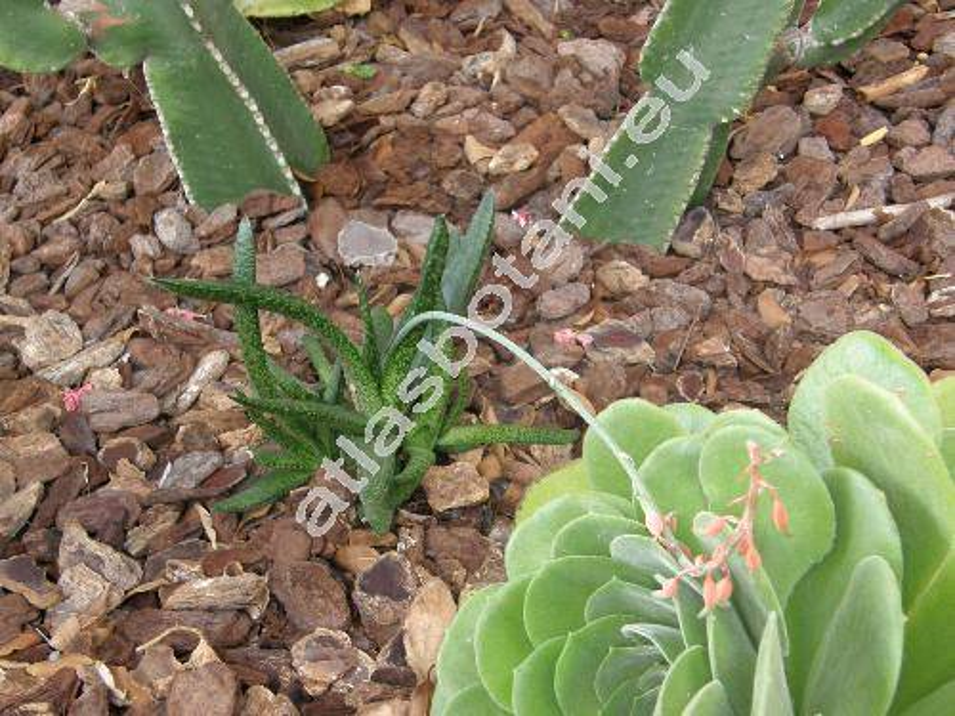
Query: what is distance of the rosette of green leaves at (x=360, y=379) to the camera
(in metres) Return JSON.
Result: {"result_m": 1.282}
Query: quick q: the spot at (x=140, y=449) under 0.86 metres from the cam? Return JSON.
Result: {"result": false}
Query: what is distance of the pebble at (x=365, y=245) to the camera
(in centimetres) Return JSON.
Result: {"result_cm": 150.6}
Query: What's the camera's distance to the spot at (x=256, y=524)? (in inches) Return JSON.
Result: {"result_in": 52.0}
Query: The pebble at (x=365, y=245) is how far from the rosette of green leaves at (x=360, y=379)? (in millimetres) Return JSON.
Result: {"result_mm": 249}
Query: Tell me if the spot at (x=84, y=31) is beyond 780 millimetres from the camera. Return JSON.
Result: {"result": true}
